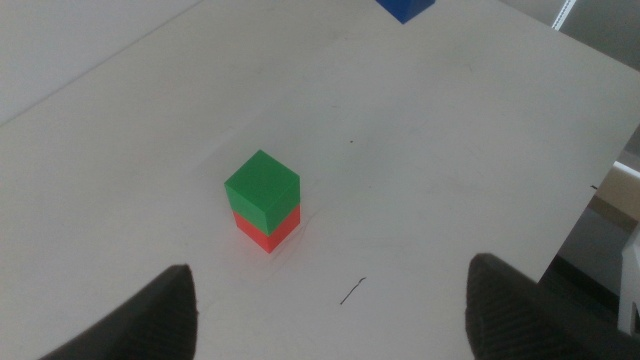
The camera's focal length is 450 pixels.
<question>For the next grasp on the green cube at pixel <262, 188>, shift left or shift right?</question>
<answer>left</answer>
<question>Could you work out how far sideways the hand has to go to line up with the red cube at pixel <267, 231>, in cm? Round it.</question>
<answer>6cm to the left</answer>
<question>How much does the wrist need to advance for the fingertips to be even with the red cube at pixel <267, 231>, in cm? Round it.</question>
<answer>~30cm</answer>
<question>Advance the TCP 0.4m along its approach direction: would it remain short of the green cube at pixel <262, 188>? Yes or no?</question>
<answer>no</answer>
